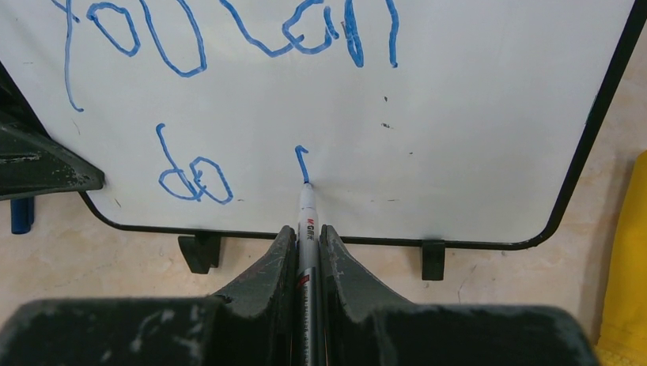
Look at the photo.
Operator: Depth to the marker at (306, 219), please. (Unit: mm) Tell me briefly.
Robot: 146 millimeters or so.
Operator: Would you say the spot at pixel (153, 194) or the spot at pixel (492, 123) is farther from the camera? Tell me briefly.
Robot: The spot at pixel (153, 194) lies farther out.
Operator: The spot at pixel (459, 145) vs the spot at pixel (500, 255): is the first one farther from the camera? (yes/no)
Robot: No
Operator: depth from camera for the spot at pixel (636, 106)
(Unit: mm) Tell me briefly.
Robot: Approximately 242 millimeters.
Operator: How much farther than the spot at pixel (531, 138) is the spot at pixel (444, 204) from the camera (mm)? Tell me briefly.
Robot: Approximately 30 millimeters.
